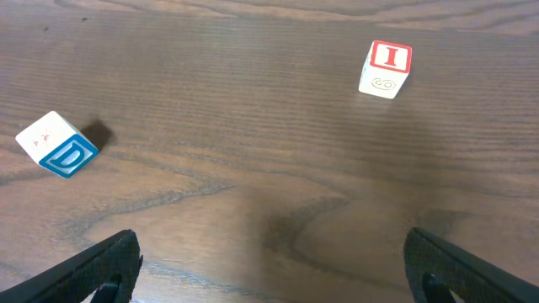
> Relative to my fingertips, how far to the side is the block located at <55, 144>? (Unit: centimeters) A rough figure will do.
Estimate: 14 cm to the left.
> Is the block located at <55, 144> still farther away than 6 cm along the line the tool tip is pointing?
yes
